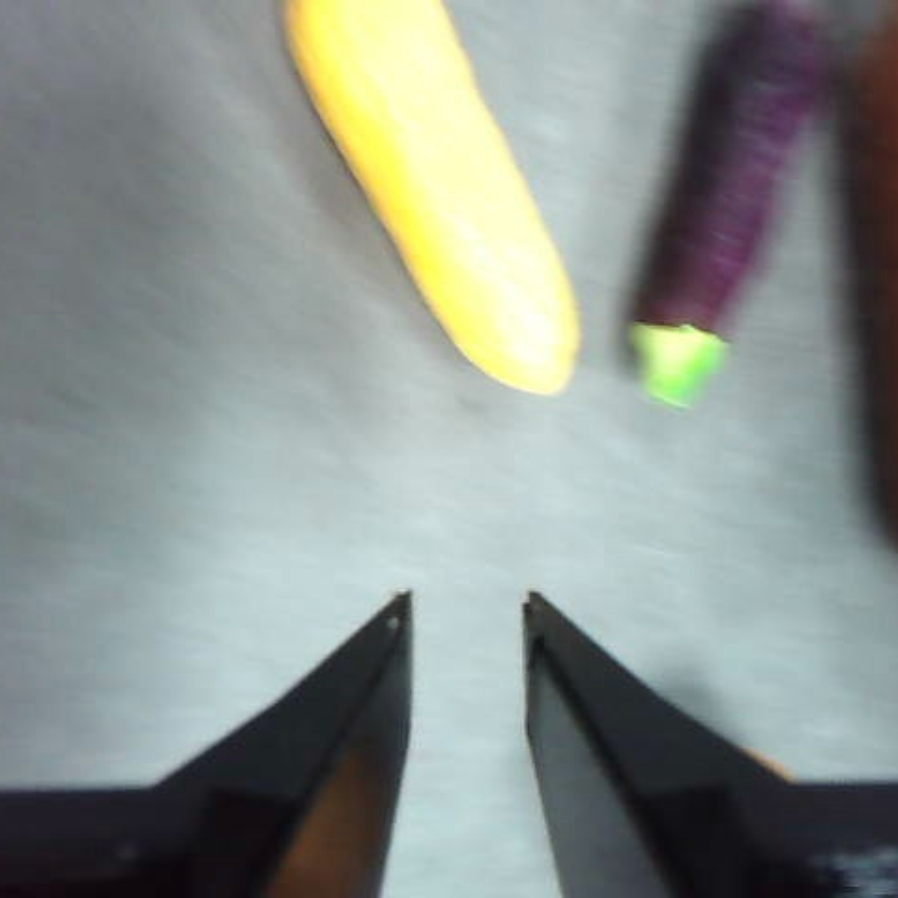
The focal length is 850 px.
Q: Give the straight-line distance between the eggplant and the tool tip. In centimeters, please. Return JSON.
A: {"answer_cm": 23}
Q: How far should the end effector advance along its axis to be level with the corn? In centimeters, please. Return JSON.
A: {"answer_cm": 14}
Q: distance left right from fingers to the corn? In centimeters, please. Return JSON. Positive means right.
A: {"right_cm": -1}
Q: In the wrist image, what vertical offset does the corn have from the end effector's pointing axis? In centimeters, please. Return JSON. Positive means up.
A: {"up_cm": 6}
